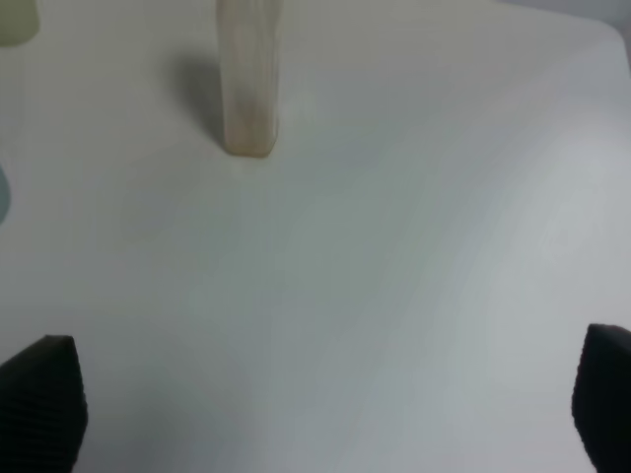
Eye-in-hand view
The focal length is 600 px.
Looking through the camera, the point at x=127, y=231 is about 42cm away.
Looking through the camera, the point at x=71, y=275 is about 40cm away.
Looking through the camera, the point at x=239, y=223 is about 44cm away.
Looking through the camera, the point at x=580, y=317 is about 43cm away.
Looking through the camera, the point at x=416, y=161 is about 50cm away.
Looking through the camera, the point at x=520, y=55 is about 61cm away.
